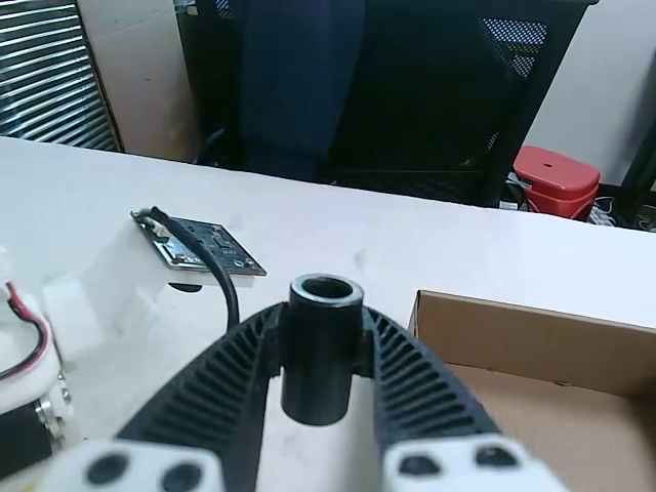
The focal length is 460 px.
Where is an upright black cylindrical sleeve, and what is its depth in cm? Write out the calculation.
Position in the image: (324, 358)
Opposite edges: (321, 274), (321, 425)
Span in pixels = 425 - 274 = 151 px
Real span ≈ 4.4 cm
Depth = focal length × real span / span in pixels = 460 × 4.4 / 151 = 13.4 cm
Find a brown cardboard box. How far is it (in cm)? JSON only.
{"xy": [533, 333], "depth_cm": 26.1}
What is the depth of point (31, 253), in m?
0.355
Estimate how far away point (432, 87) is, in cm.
65.7
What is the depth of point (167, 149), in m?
1.588
